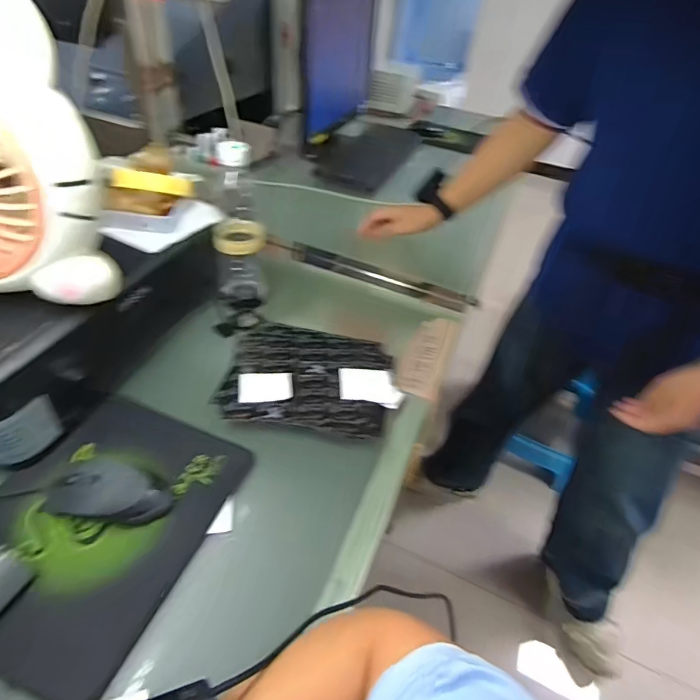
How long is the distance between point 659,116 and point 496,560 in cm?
109.0

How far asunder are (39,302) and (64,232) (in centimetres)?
8.9

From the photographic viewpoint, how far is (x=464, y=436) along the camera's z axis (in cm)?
128.7

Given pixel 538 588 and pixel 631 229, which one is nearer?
pixel 631 229

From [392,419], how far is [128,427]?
0.312 meters

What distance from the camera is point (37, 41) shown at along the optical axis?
0.320 metres

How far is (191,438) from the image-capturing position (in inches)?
23.63

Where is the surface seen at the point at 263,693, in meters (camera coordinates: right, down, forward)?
(-0.056, 0.222, 0.292)

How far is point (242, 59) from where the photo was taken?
1420 mm

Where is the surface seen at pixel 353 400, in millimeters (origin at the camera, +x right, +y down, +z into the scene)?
(4, 61, 542)

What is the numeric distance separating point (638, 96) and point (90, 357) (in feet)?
2.320

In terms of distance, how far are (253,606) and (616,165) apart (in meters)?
0.691

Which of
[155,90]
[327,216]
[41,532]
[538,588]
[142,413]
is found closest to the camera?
[41,532]

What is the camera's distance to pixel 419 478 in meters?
1.338

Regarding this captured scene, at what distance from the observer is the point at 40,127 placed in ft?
1.127

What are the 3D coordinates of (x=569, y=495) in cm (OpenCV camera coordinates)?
(45.6, 30.1, 93.7)

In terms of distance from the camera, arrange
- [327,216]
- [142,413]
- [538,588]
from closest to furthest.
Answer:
[142,413]
[327,216]
[538,588]

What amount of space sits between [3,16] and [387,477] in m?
0.497

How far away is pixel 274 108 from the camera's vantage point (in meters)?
1.498

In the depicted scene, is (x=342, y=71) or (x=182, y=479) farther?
(x=342, y=71)

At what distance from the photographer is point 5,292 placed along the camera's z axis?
0.420 meters

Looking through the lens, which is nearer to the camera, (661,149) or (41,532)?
(41,532)

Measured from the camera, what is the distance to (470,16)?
1588 millimetres
